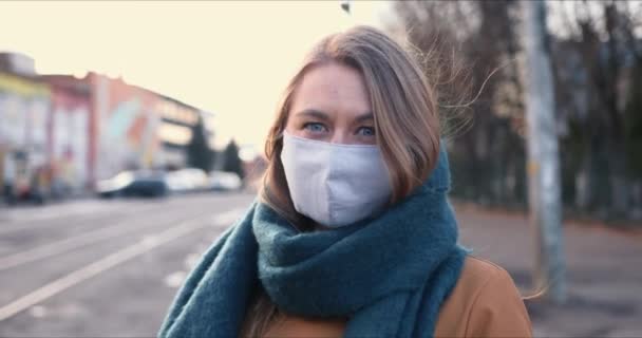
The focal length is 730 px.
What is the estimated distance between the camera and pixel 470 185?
35250 millimetres

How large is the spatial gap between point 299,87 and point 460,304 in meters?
0.73

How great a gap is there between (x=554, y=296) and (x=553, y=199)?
133 cm

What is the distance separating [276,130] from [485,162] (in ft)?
108

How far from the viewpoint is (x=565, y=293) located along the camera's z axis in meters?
9.68

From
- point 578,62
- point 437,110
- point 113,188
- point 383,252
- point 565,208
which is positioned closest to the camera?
point 383,252

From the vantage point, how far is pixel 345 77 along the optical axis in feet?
6.14

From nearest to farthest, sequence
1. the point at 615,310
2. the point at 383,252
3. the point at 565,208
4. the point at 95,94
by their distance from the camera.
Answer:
the point at 383,252 → the point at 615,310 → the point at 565,208 → the point at 95,94

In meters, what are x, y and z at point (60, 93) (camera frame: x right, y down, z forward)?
(-20.43, -5.93, 57.28)

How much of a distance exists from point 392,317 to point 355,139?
48 centimetres

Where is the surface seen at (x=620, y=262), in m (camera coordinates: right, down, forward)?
(5.60, 1.75, 13.64)

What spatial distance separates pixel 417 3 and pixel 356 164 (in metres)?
7.14

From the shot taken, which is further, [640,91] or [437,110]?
[640,91]

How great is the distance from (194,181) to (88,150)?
9734 mm

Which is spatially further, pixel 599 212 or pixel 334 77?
pixel 599 212

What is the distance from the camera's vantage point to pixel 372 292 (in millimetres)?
1702

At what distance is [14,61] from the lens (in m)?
50.2

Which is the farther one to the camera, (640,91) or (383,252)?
(640,91)

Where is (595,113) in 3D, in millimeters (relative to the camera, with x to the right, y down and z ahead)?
(8977, -1816, 23906)

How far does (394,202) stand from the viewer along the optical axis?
182 cm

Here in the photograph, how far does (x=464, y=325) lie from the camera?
1.65m

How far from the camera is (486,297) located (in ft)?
5.45

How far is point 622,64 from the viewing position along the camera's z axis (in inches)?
860
